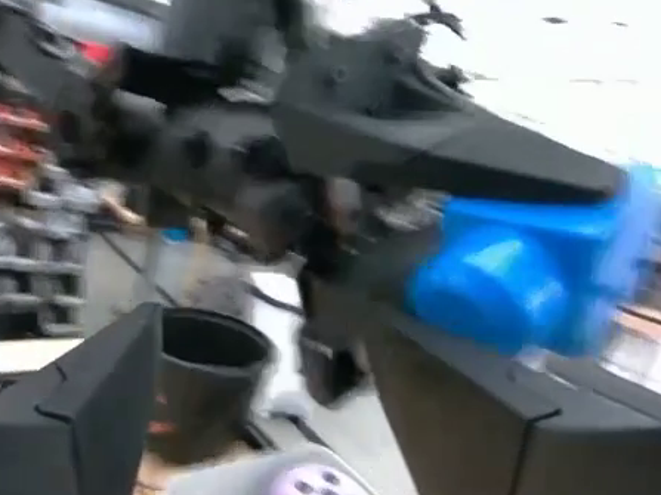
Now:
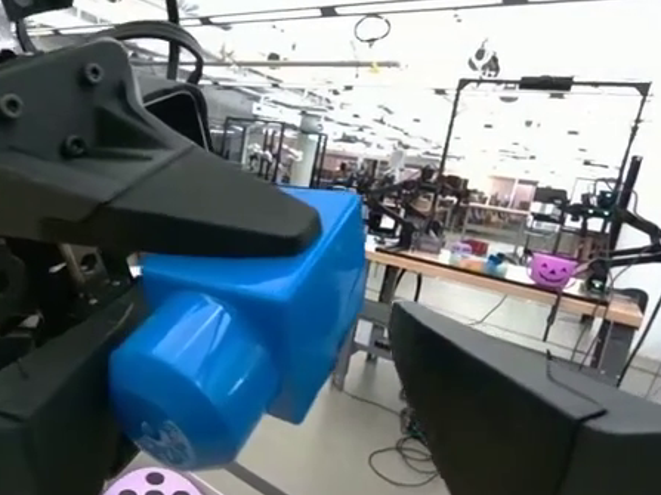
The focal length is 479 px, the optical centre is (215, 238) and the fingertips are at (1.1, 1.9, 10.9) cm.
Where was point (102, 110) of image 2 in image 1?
[400, 81]
